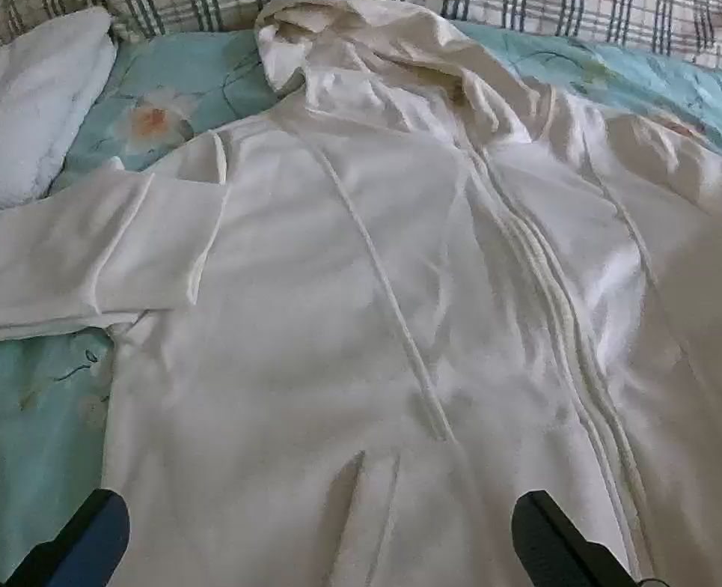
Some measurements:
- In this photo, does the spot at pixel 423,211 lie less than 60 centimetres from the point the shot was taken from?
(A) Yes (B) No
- A
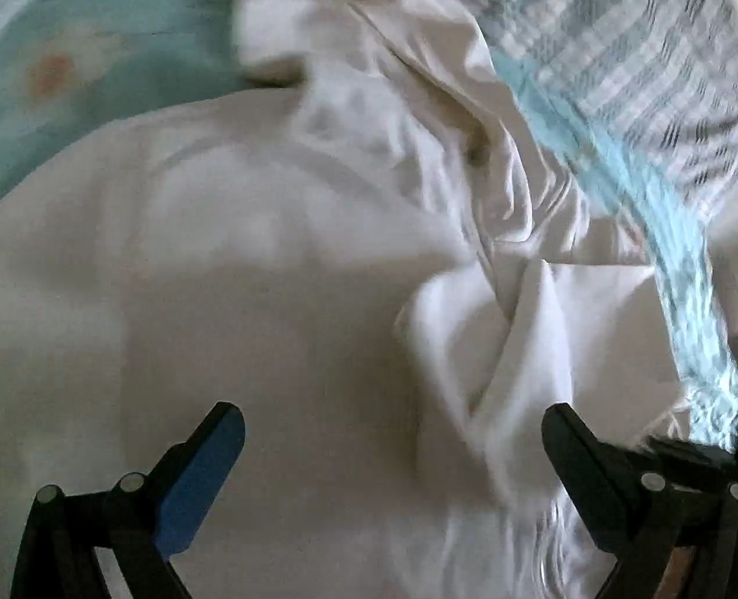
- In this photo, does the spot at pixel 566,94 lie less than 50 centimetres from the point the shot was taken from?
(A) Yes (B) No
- A
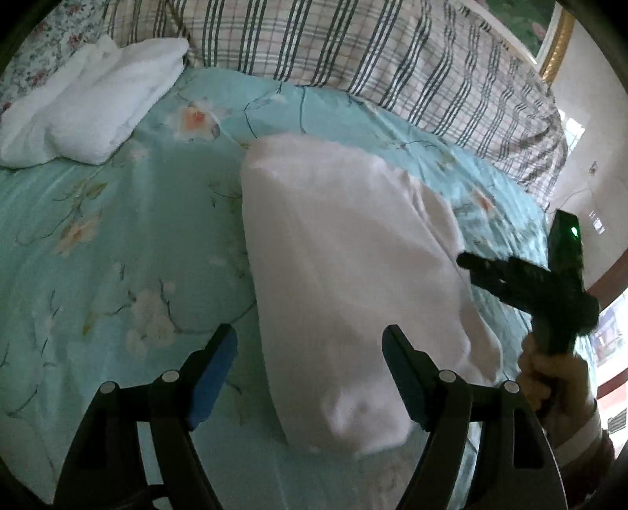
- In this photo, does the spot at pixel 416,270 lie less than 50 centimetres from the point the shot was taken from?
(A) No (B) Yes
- B
